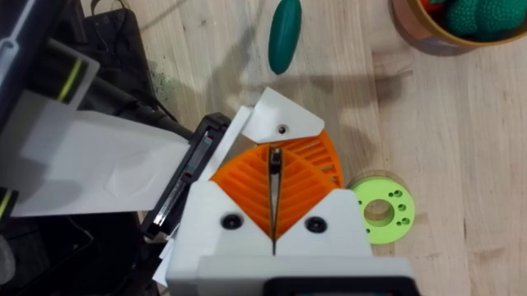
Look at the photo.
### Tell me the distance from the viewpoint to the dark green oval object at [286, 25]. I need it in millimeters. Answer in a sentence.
The dark green oval object at [286, 25] sits about 349 mm away.

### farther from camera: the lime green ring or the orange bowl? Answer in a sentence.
The farther one is the lime green ring.

